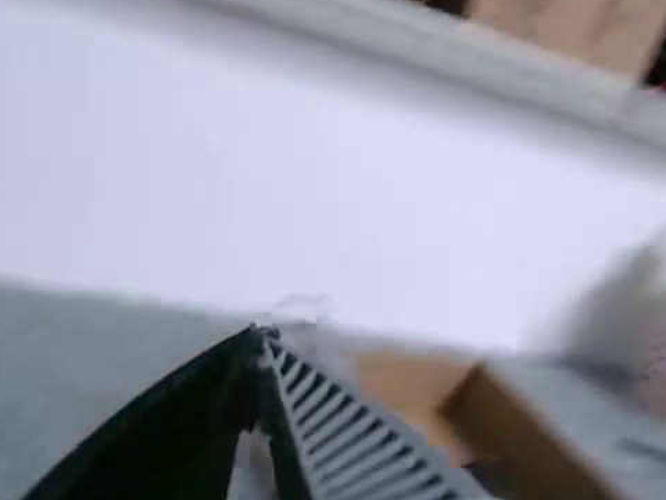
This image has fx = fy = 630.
[request] How much more depth does the point at (394,235) have than the point at (121,52)? Round it.
[reply] 14cm
[request] So how far is the point at (272,20) from the point at (121,52)? Round it.
[reply] 11cm
[request] i need the depth for the point at (453,78)
Round it.
[reply] 54cm
[request] Between the point at (447,57) and the point at (453,78), what's the distance? Round it.
[reply] 2cm
